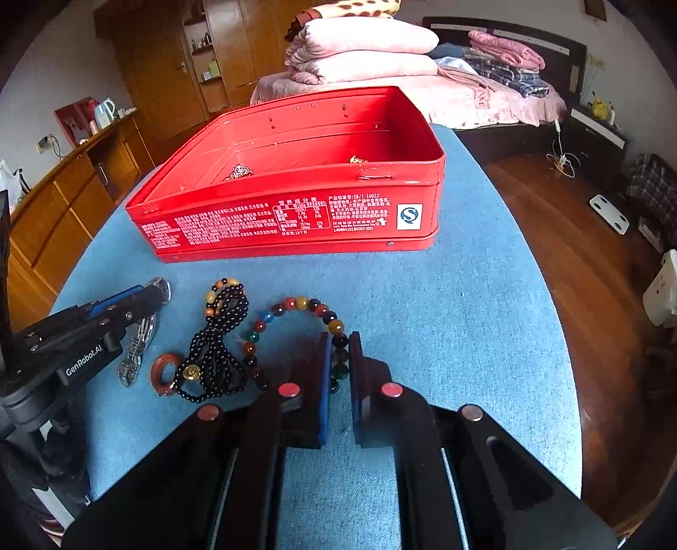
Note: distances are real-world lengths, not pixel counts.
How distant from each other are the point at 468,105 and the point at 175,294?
1.25 metres

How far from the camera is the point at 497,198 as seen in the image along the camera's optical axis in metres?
0.21

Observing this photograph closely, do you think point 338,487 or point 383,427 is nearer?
point 383,427

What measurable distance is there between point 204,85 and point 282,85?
2.31 m

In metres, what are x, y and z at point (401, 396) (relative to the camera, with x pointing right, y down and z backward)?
(0.018, 0.035, -0.070)

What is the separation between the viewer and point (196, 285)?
7.19 inches

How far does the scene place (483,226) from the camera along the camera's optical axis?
0.604 ft

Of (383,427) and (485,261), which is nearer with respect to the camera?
(383,427)

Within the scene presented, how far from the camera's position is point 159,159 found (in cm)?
185.3

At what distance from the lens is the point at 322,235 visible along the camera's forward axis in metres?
0.17

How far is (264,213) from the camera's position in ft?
0.52

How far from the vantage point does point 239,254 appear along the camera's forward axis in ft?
0.63

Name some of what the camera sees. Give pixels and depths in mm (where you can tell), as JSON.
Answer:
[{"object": "tin", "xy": [295, 220], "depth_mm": 161}, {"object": "necklace", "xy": [220, 338]}, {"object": "watch", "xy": [135, 351], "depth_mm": 141}, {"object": "brown ring", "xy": [165, 372]}, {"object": "bracelet", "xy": [295, 305]}]

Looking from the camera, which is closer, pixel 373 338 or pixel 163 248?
pixel 373 338

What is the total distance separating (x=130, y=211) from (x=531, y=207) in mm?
1350

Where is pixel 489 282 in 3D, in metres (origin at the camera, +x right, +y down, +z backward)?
(0.099, 0.003, -0.151)

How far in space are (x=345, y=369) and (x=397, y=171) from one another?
0.341ft

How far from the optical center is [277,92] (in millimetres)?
1190
